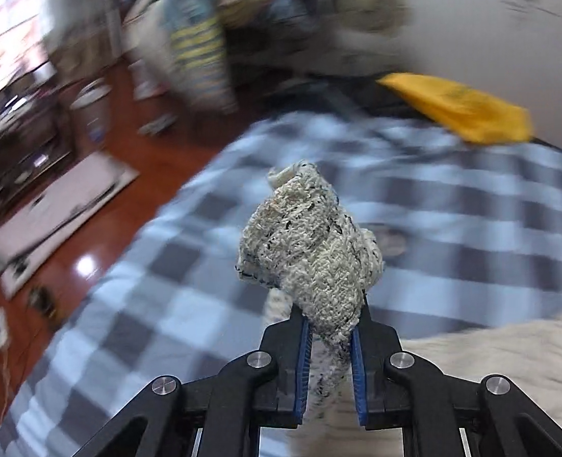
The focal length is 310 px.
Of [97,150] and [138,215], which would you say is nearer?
[138,215]

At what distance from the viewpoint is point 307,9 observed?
4.026ft

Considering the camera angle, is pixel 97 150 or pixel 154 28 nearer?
pixel 154 28

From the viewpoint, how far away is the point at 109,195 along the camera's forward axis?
1.307 metres

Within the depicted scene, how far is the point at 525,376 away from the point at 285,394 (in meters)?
0.412

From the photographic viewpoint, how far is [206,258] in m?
0.470

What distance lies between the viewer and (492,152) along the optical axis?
0.589 meters

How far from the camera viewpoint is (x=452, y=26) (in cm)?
127.3

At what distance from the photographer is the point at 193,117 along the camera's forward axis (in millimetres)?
1738

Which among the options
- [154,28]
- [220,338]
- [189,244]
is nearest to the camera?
[220,338]

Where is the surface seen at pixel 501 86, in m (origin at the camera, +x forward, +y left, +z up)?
(1.361, -1.266, 0.841)

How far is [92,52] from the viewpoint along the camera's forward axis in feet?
7.537

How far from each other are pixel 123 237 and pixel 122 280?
823 mm

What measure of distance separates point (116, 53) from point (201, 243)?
3.174m

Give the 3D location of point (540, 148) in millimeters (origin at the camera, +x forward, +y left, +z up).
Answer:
(578, -658, 201)

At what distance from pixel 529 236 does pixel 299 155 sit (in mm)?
484

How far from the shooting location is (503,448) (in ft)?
0.124
